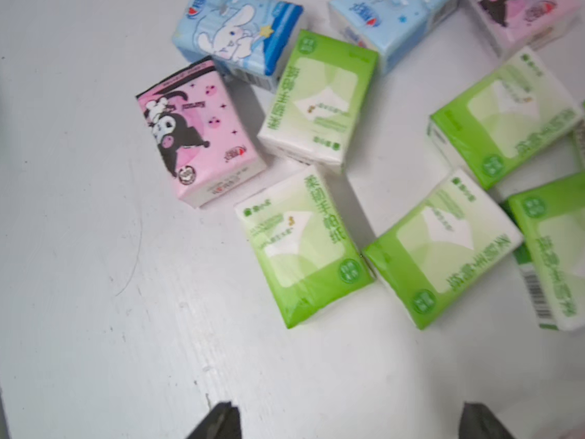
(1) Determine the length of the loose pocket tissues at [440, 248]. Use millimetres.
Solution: My estimate is 72 millimetres.
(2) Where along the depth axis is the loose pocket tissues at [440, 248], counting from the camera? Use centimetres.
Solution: Approximately 19.2 centimetres.
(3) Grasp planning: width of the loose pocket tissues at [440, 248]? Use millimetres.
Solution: Around 49 millimetres across.
